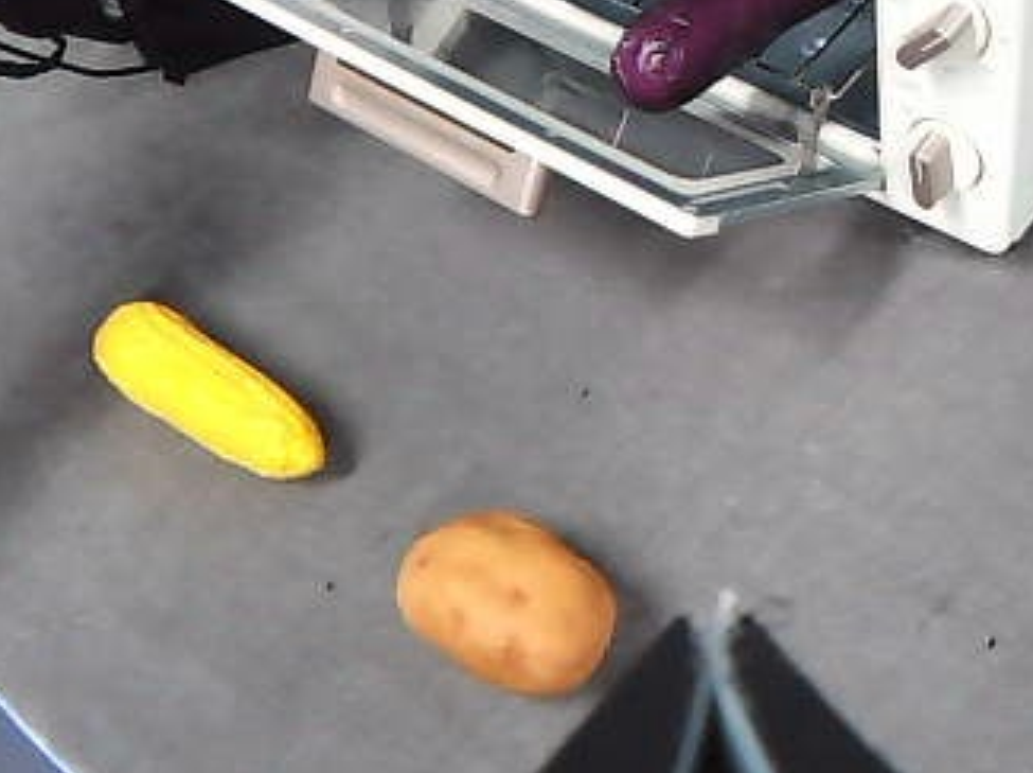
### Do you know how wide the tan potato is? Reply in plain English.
About 6.0 cm across.

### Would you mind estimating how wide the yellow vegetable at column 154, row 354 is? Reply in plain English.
Just about 4.0 cm.

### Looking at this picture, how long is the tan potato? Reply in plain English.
Maybe 8.8 cm.

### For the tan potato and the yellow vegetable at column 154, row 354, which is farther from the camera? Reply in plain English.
The yellow vegetable, by depth.

